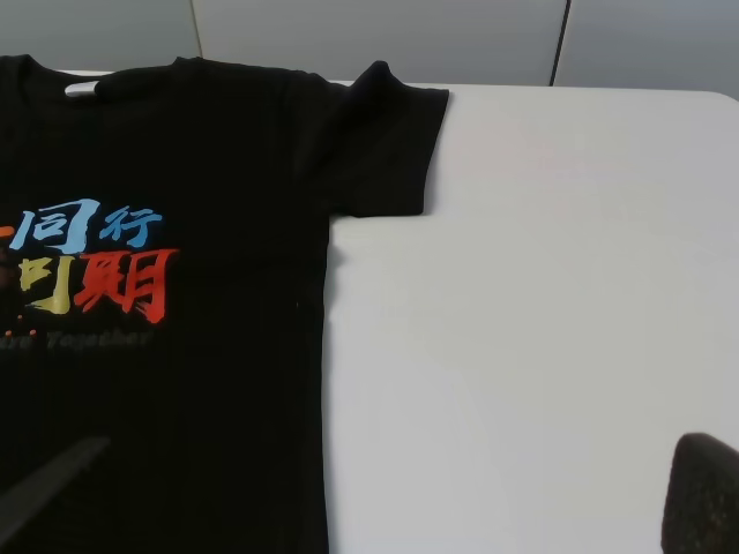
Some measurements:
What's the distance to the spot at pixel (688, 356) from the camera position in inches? About 17.5 in
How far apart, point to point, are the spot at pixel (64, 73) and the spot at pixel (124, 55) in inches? About 4.7 in
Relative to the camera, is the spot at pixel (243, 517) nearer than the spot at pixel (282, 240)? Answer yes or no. Yes
